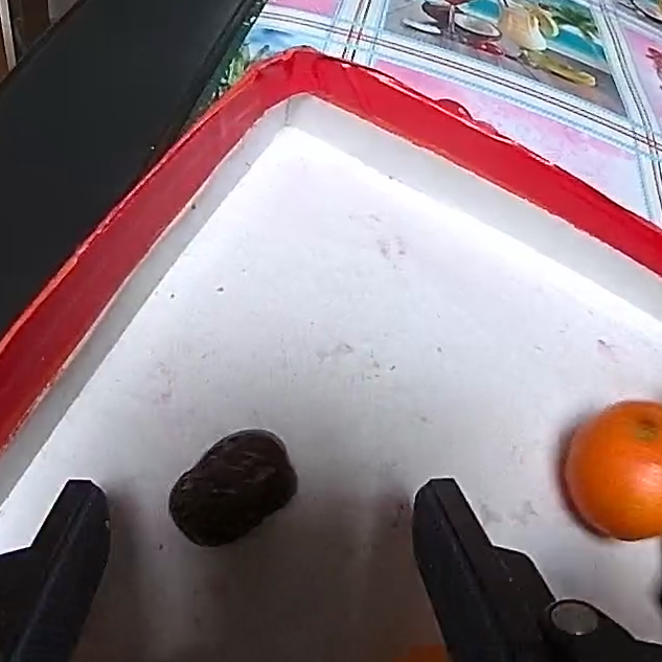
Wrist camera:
Operator: How wide must the gripper open to fit around the wrinkled dark date (centimeters)? Answer in JSON.
Robot: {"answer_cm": 1.9}
Operator: Depth to the wrinkled dark date, please. Measure in centimeters. Answer in JSON.
Robot: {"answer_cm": 12.2}
Operator: how long is the wrinkled dark date actually, not in the image
Measure in centimeters. Answer in JSON.
Robot: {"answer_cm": 2.7}
